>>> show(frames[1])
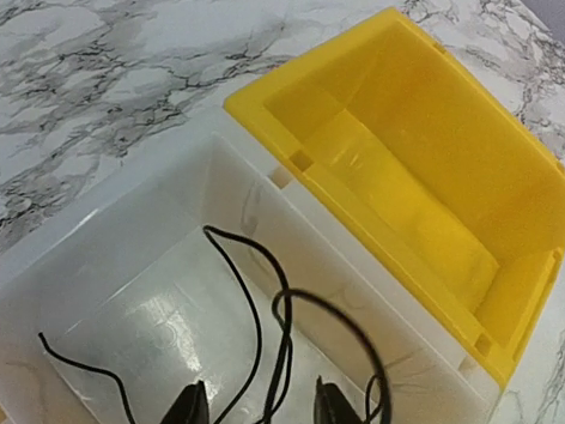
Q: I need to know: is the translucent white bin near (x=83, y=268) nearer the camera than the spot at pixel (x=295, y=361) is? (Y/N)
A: Y
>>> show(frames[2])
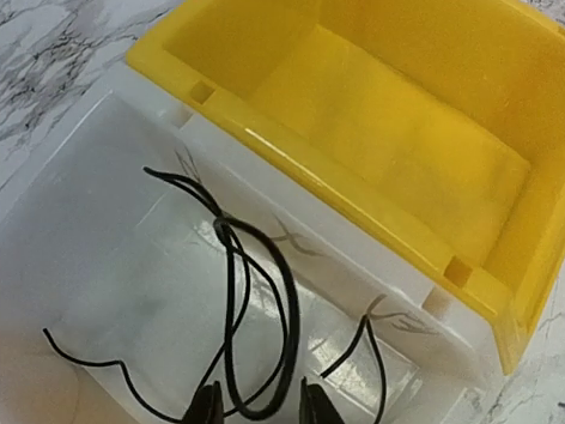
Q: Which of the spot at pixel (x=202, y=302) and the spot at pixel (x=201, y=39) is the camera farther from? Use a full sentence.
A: Of the two, the spot at pixel (x=202, y=302) and the spot at pixel (x=201, y=39), the farther is the spot at pixel (x=202, y=302).
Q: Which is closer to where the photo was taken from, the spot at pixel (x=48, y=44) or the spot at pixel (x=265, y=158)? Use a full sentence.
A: Depth-wise, of the spot at pixel (x=48, y=44) and the spot at pixel (x=265, y=158), the nearer is the spot at pixel (x=265, y=158).
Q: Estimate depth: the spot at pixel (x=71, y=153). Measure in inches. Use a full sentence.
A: In camera coordinates, the spot at pixel (x=71, y=153) has a depth of 4.6 in.
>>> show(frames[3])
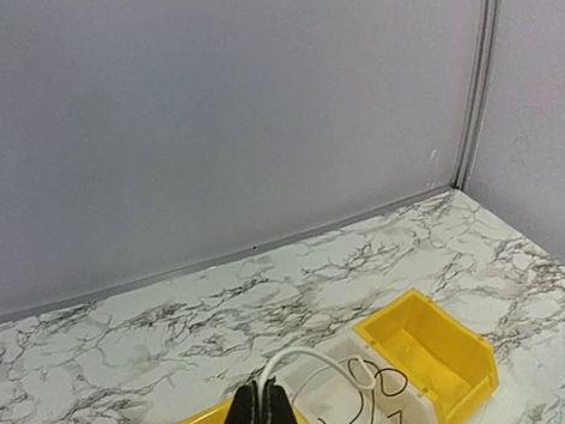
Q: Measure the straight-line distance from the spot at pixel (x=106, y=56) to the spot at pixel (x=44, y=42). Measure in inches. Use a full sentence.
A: The estimated distance from the spot at pixel (x=44, y=42) to the spot at pixel (x=106, y=56) is 3.4 in.
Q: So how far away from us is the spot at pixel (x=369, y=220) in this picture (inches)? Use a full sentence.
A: The distance from the camera to the spot at pixel (x=369, y=220) is 31.8 in.
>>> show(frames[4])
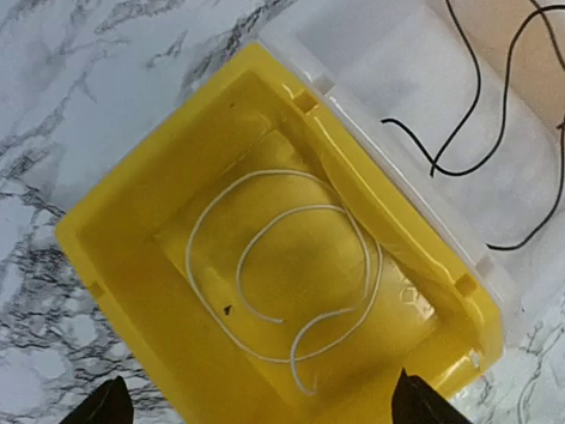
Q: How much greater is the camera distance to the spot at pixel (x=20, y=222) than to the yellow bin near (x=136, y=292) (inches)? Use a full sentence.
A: Compared with the yellow bin near (x=136, y=292), the spot at pixel (x=20, y=222) is farther from the lens by 3.1 in.
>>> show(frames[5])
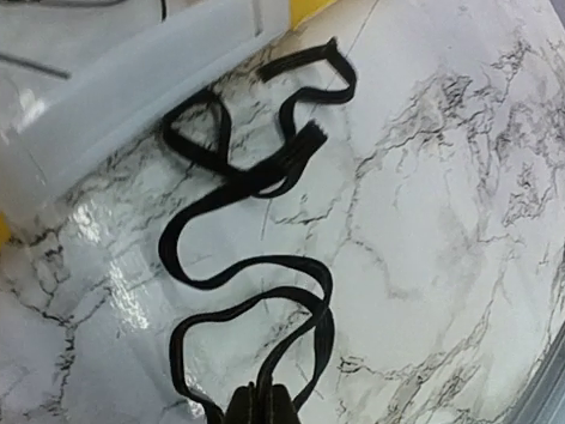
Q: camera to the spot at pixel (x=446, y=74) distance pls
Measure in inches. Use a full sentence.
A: The spot at pixel (x=446, y=74) has a depth from the camera of 9.3 in.
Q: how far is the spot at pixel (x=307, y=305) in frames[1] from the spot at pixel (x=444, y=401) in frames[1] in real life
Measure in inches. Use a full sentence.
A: The 3D distance between the spot at pixel (x=444, y=401) in frames[1] and the spot at pixel (x=307, y=305) in frames[1] comes to 2.7 in.
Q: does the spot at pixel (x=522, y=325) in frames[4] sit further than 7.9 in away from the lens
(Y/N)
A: N
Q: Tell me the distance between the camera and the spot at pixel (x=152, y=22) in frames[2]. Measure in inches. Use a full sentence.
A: The distance from the camera to the spot at pixel (x=152, y=22) in frames[2] is 8.8 in.
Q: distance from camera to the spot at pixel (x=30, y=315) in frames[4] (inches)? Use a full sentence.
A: The depth of the spot at pixel (x=30, y=315) in frames[4] is 9.5 in.
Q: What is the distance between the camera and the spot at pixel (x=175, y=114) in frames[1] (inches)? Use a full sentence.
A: The estimated depth of the spot at pixel (x=175, y=114) in frames[1] from the camera is 8.7 in.
